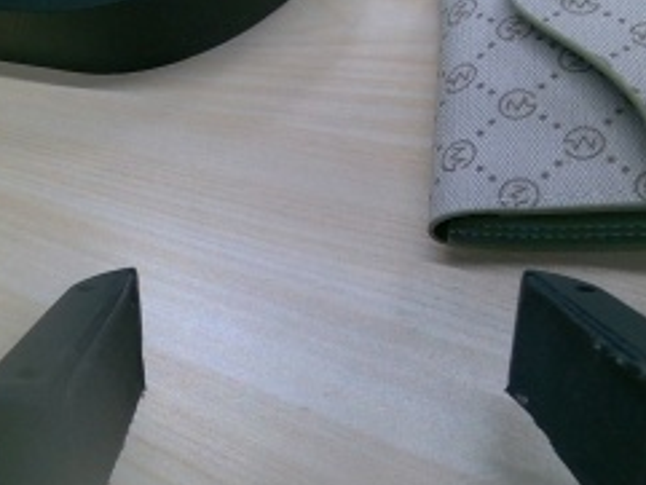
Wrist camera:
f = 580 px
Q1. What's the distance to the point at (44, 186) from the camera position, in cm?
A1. Approximately 19.5 cm.

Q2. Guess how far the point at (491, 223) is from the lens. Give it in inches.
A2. Estimated at 5.6 in.

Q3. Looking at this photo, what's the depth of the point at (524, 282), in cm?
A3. Maybe 9.6 cm.

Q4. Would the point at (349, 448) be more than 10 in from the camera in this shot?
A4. no

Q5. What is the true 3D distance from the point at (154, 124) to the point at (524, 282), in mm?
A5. I'd say 144 mm.

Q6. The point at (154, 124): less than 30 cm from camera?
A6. yes

